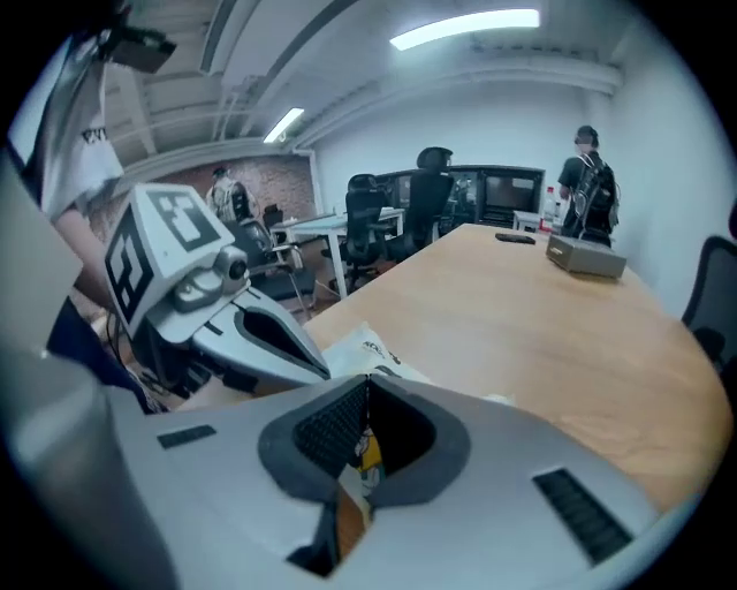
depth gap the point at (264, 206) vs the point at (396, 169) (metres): 0.75
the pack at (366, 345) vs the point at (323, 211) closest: pack at (366, 345)
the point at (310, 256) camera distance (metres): 3.47
